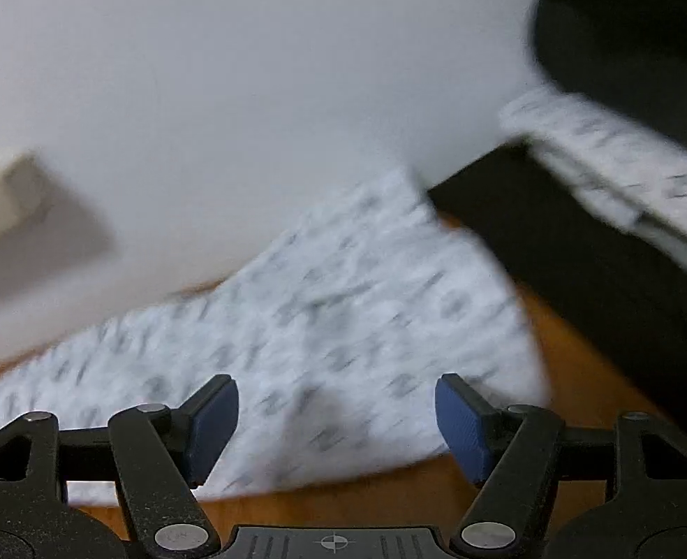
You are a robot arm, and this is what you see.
depth diff point 95,267 - point 141,35: 5.2 centimetres
extra camera distance the cloth near 327,325 compared to point 161,485: 14.3 centimetres
measured depth of point 227,492: 16.4 centimetres
point 95,267 / point 141,35 distance: 13.2 centimetres
depth reading for point 404,127: 27.6 centimetres
range to point 399,474: 15.7 centimetres
